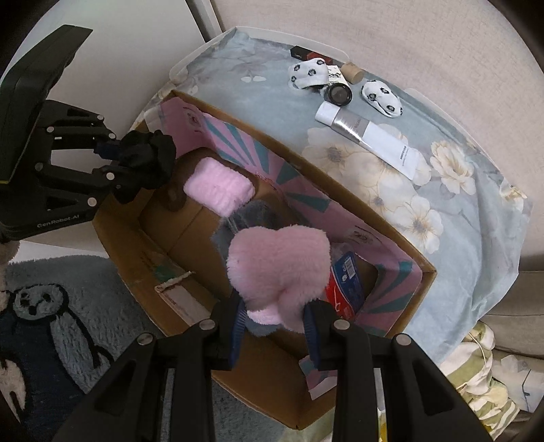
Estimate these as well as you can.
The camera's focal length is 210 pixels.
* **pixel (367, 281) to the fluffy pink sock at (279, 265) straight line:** 15.8 cm
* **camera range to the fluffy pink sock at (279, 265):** 9.9 cm
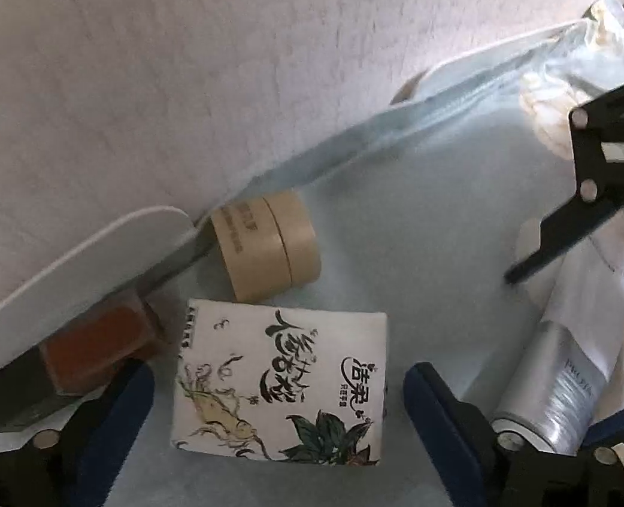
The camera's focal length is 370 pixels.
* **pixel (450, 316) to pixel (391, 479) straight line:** 6.8 cm
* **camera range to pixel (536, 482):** 5.5 cm
